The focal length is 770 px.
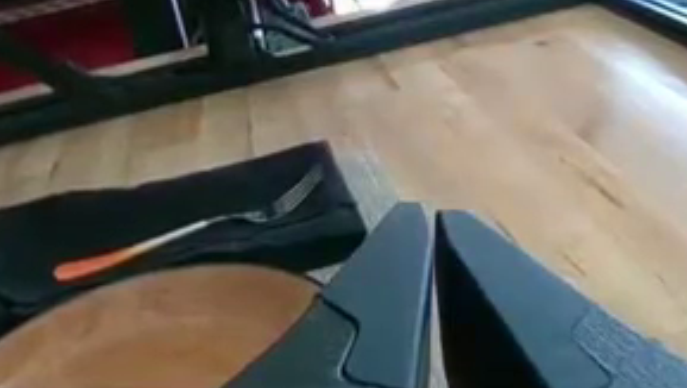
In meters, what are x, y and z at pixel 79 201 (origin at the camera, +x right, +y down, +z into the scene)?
(-0.176, 0.004, 0.521)

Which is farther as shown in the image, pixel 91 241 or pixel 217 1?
pixel 217 1

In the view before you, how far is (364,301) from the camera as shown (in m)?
0.075

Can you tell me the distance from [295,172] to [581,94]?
0.231 m

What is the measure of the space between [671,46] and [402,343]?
0.640m

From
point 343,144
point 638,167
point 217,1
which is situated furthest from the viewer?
point 217,1

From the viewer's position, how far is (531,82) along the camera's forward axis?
622 millimetres

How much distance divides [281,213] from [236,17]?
31.5 cm

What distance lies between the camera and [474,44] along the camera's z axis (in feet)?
2.409

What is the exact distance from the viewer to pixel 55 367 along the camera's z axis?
0.380 m

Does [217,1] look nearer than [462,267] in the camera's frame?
No

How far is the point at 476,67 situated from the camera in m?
0.673

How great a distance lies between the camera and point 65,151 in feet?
2.267

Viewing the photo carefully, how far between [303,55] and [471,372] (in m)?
0.695

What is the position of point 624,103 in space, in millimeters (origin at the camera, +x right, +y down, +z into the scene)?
(204, -66, 551)

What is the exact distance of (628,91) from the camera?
0.570 metres

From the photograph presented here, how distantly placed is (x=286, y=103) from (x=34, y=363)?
358 millimetres

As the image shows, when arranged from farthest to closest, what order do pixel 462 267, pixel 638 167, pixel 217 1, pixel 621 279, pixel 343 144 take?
pixel 217 1
pixel 343 144
pixel 638 167
pixel 621 279
pixel 462 267

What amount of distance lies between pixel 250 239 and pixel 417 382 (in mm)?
395

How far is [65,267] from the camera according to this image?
1.539 feet

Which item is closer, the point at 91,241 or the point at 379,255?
the point at 379,255

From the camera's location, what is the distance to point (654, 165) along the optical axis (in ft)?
1.537

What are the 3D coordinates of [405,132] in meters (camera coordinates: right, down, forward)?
(0.047, -0.048, 0.583)
